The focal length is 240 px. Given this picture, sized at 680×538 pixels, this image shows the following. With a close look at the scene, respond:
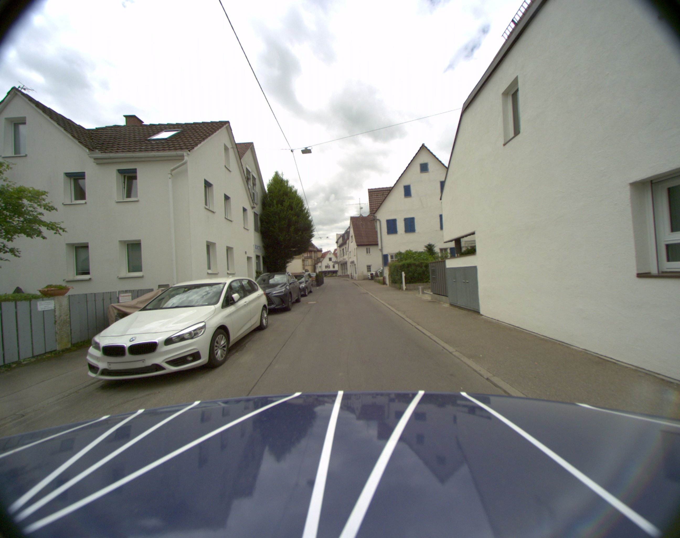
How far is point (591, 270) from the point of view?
3.36 m

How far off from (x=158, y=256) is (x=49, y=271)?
3687mm

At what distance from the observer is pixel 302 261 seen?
1855 inches

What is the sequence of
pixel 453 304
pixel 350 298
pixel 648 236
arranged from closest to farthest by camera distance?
1. pixel 648 236
2. pixel 453 304
3. pixel 350 298

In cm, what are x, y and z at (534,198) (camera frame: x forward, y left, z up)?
(425, -344, 131)

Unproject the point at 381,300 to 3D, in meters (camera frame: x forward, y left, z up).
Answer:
(12.06, -2.03, -1.43)

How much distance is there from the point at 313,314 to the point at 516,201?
7238mm

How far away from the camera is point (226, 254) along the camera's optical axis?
11266 mm

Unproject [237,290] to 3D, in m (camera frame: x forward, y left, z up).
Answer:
(5.69, 2.47, -0.44)

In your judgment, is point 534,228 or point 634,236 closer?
point 634,236

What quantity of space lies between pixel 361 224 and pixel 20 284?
32.8 m

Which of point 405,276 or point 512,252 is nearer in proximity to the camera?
point 512,252

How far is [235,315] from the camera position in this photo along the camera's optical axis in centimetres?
506

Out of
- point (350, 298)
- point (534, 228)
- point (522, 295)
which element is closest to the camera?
point (534, 228)

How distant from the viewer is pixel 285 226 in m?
19.9

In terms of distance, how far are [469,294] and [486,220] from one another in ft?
6.98

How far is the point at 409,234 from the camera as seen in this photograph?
20502mm

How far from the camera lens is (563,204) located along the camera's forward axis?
371 cm

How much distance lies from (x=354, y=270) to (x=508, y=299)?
33.1 m

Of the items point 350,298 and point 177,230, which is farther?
point 350,298

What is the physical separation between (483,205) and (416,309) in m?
4.29

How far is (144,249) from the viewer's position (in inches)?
320

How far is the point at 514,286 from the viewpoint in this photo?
4947mm
